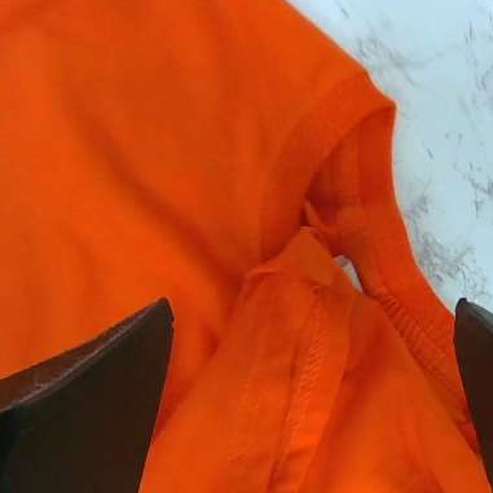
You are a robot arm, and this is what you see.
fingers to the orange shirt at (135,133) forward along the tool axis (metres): 0.107
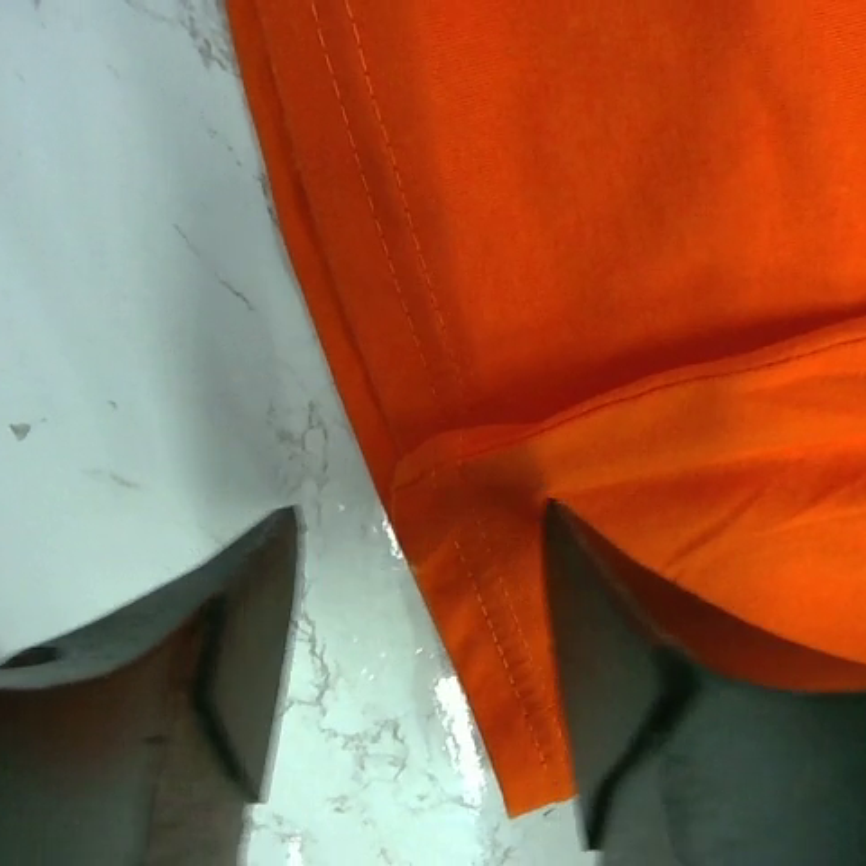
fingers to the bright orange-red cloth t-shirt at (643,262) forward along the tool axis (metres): 0.031
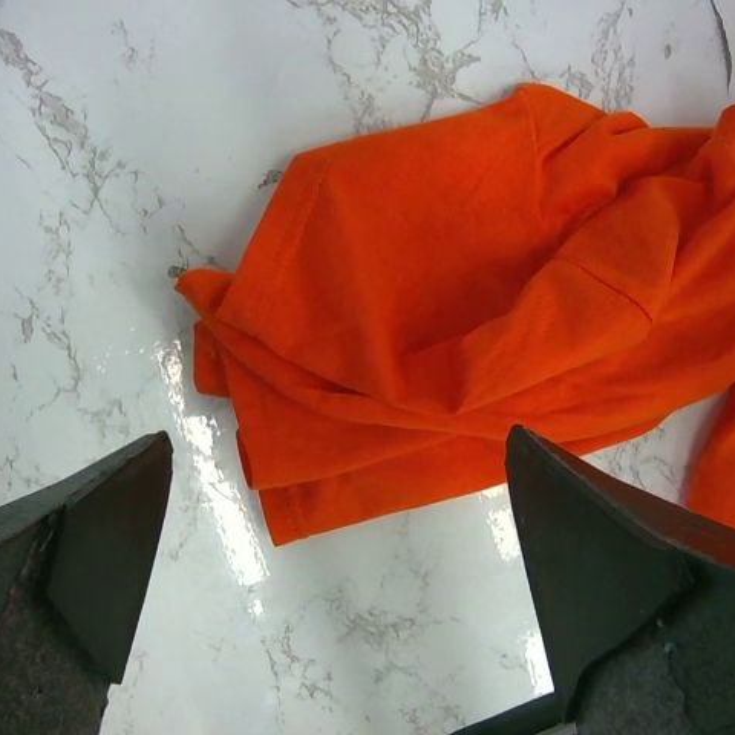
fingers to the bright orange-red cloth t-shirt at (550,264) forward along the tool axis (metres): 0.117
